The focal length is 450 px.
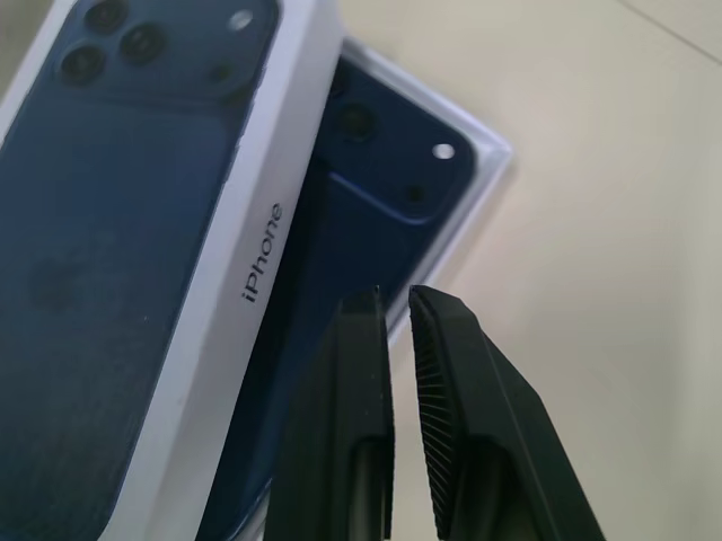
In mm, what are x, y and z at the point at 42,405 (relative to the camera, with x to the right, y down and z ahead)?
(-69, 30, 97)

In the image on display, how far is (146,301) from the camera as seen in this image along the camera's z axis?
0.325 feet

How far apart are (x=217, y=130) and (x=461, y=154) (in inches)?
3.60

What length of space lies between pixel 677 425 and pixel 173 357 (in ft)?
0.525

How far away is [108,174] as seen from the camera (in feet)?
0.355

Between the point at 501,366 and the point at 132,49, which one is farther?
the point at 132,49

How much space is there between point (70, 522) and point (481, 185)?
0.151 m

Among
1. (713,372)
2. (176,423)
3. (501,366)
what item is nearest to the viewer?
(501,366)

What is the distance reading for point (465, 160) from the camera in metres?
0.163

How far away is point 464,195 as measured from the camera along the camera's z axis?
160mm

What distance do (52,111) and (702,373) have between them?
22.0 cm

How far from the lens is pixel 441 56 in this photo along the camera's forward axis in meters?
0.172

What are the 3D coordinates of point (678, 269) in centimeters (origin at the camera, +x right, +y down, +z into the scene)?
(11.9, 0.0, 16.2)

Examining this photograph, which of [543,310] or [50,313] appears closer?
[50,313]

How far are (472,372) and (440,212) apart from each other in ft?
0.324

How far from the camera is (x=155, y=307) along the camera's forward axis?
99 mm

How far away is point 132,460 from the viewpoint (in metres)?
0.092

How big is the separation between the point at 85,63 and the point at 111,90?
0.014m

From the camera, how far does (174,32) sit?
11.9 centimetres

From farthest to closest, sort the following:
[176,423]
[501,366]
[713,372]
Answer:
[713,372]
[176,423]
[501,366]

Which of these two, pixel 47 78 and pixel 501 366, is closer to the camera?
pixel 501 366

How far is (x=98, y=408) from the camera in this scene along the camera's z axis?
0.310 ft

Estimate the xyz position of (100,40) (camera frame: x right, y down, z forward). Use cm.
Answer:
(-7.1, -6.4, 12.2)
